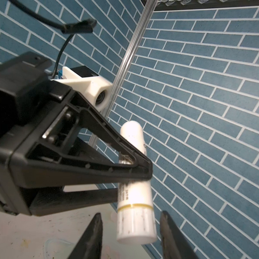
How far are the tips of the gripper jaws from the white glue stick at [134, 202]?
1.3 centimeters
